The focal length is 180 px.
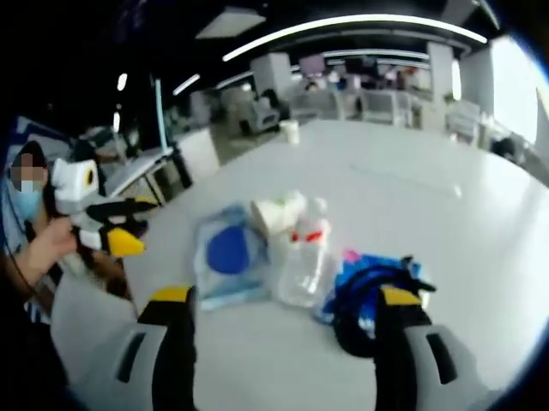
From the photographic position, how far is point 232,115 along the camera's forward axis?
4.884m

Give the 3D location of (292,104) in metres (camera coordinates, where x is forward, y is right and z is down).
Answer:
(2.479, 0.157, -1.636)

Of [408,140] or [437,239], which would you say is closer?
[437,239]

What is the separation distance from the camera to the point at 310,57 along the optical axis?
2398 mm

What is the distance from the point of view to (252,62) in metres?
4.282

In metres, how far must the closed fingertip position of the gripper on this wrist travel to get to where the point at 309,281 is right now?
0.072

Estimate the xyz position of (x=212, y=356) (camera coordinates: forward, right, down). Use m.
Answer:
(0.161, -0.089, 0.185)

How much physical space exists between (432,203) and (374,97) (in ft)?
6.680

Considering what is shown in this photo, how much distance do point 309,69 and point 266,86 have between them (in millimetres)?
2504

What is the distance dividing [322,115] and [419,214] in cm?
243.0

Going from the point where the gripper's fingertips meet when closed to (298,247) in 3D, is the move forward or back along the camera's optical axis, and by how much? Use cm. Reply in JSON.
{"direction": "forward", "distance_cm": 9.3}

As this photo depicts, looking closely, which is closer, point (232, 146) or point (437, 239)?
point (437, 239)

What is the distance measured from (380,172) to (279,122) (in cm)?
283.3

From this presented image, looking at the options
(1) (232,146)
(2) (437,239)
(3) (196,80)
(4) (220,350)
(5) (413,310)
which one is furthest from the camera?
(3) (196,80)

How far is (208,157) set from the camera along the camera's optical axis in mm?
1866

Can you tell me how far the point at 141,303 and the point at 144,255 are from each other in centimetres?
13.9

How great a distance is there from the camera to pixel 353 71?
2.269 meters

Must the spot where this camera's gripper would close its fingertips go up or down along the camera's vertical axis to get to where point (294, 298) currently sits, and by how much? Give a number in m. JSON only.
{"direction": "down", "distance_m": 0.054}

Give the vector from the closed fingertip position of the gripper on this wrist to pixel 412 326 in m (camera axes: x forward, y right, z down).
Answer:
(-0.073, 0.048, -0.002)

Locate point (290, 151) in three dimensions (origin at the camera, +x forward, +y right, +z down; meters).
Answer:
(0.624, 0.027, -0.205)

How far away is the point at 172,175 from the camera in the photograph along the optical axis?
224.6 cm

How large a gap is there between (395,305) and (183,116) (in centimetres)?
595.6

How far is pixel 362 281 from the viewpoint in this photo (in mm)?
188

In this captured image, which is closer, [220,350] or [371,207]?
[220,350]

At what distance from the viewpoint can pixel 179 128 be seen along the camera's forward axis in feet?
14.608

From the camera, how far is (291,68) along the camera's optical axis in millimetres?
4276

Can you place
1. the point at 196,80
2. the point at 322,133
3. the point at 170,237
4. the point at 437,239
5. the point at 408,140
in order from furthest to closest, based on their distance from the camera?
the point at 196,80, the point at 322,133, the point at 408,140, the point at 170,237, the point at 437,239
